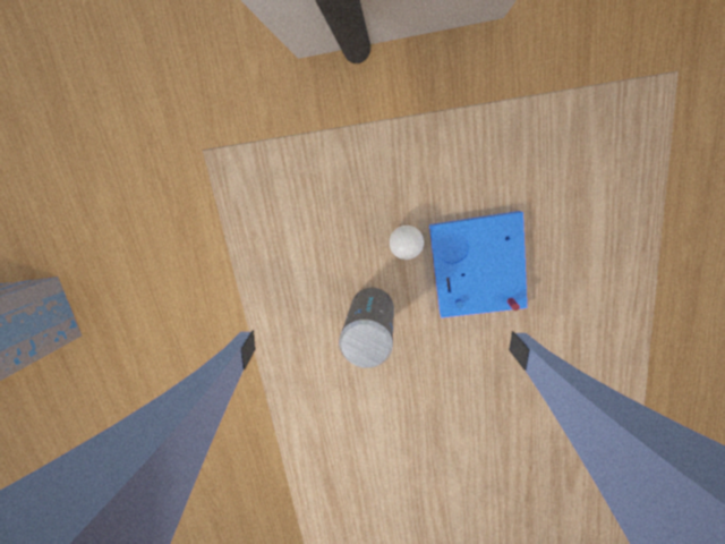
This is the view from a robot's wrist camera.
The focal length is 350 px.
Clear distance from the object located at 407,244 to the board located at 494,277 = 0.012 m
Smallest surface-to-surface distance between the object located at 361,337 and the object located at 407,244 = 0.061 m
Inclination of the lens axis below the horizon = 72 degrees
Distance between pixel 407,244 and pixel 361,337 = 0.134 m
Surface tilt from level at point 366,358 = 0 degrees
